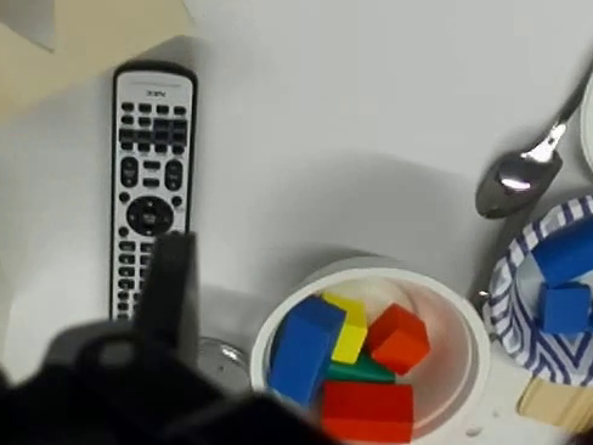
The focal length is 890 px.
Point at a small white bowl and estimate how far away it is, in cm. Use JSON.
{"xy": [473, 333], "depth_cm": 57.5}
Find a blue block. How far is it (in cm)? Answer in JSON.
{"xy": [305, 349], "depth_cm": 55.7}
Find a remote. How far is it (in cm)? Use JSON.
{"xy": [153, 150], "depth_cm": 54.3}
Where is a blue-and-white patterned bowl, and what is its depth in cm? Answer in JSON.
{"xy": [583, 365], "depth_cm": 61.3}
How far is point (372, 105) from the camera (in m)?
0.56
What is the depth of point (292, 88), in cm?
55.1
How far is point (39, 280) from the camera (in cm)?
61.0
